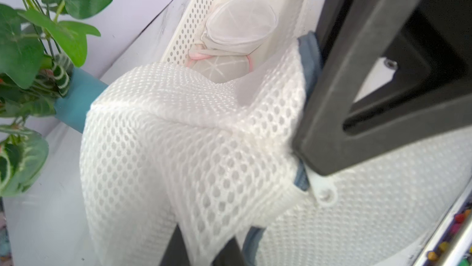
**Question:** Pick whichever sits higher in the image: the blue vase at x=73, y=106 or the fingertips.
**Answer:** the blue vase at x=73, y=106

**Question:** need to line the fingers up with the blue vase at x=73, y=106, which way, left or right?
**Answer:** left

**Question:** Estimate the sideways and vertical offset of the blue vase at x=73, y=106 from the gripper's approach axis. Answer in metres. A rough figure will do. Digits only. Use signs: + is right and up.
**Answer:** [-0.18, -0.04]

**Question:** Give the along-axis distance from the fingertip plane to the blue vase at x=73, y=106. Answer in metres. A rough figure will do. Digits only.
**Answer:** 0.19

